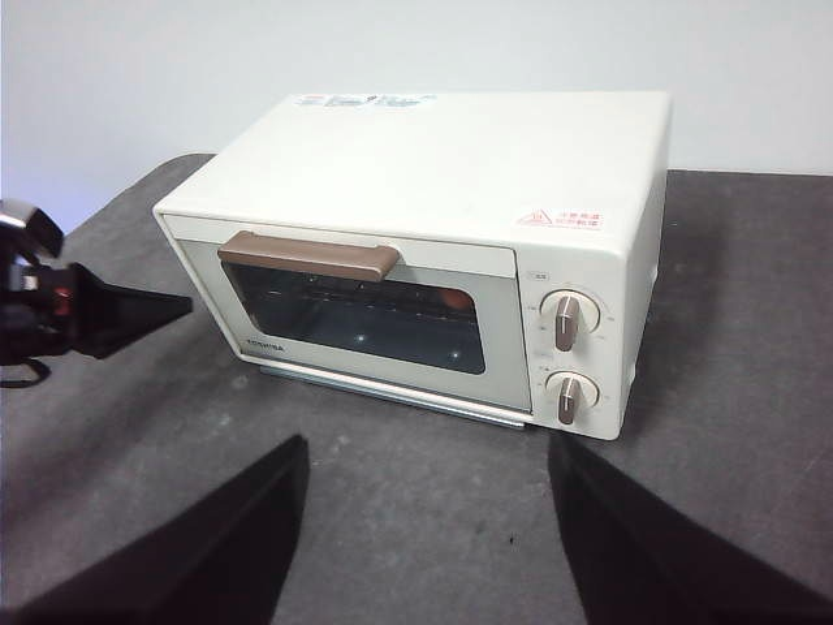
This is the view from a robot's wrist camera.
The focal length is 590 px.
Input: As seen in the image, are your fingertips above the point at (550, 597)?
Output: yes
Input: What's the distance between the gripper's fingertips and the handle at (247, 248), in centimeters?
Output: 32.8
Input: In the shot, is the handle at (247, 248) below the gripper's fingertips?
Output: no
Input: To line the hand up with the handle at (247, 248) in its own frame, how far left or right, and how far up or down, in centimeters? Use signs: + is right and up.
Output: [-12.7, -3.7]
